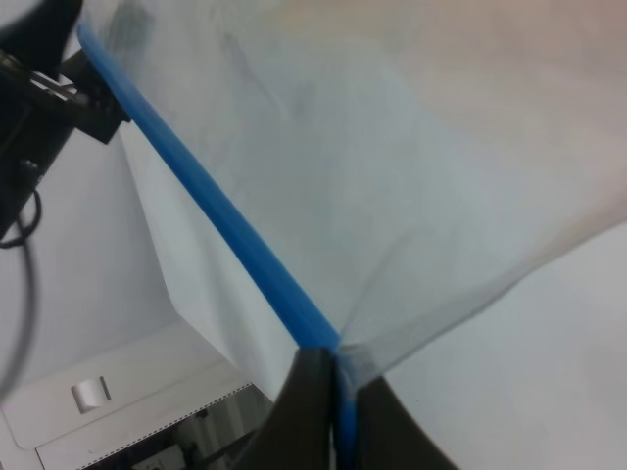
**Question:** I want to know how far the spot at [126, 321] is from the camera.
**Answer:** About 86.8 centimeters from the camera.

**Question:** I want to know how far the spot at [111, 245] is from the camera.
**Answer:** About 78.2 centimeters from the camera.

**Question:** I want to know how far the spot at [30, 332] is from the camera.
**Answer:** About 80.2 centimeters from the camera.

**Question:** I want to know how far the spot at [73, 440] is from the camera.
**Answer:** About 107.2 centimeters from the camera.

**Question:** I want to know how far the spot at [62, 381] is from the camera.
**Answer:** About 101.6 centimeters from the camera.

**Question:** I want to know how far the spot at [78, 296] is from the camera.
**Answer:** About 80.1 centimeters from the camera.

